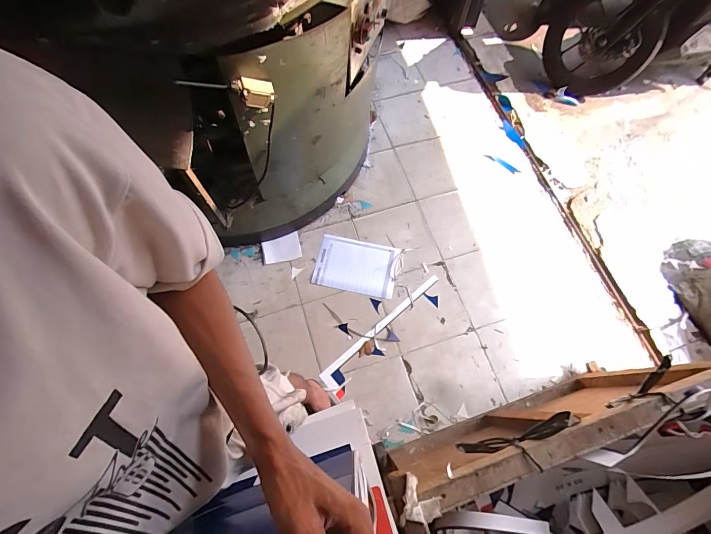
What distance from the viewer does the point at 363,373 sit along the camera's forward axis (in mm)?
1309

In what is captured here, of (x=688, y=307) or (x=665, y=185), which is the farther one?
(x=665, y=185)

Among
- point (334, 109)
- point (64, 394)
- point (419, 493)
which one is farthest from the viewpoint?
point (334, 109)

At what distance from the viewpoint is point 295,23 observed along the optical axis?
0.797 metres

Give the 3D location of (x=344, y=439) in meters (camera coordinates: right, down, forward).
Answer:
(-0.020, 0.300, 0.614)

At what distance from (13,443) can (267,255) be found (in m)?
1.341

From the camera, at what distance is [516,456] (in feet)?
2.155

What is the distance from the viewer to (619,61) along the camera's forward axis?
1672mm

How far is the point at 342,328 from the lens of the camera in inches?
53.61

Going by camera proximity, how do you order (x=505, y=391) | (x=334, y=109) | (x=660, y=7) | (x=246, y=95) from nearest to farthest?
(x=246, y=95), (x=334, y=109), (x=505, y=391), (x=660, y=7)

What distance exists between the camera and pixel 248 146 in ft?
3.207

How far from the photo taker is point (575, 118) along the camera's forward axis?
1.746m

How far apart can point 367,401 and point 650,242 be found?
139.6 centimetres

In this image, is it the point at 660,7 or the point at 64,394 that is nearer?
the point at 64,394

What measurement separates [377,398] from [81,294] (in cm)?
123.1

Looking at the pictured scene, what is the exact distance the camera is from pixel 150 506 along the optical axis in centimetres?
31.6

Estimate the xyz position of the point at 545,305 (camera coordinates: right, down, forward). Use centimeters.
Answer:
(76.0, 15.3, 140.9)

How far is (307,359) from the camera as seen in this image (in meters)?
1.320

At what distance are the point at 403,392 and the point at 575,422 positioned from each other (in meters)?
0.663

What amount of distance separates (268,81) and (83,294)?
751 millimetres

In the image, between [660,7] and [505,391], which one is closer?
[505,391]

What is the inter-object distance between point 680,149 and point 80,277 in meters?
2.448

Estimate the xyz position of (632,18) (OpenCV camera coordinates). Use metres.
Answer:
(1.215, -1.086, 1.546)
